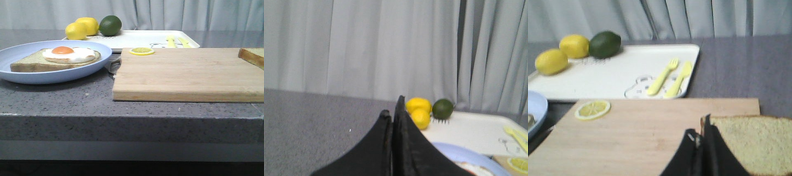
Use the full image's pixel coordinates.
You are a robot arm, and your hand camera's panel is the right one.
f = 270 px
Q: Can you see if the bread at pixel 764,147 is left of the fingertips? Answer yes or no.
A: No
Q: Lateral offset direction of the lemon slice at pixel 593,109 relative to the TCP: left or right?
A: left
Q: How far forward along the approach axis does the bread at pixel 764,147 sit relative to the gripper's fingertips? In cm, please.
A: 19
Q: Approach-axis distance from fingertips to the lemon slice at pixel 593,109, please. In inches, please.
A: 13
